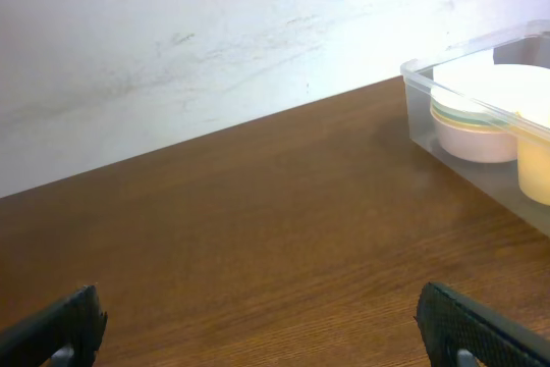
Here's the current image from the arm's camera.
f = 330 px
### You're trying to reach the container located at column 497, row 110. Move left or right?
Right

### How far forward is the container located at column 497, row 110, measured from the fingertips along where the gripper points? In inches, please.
7.9 in

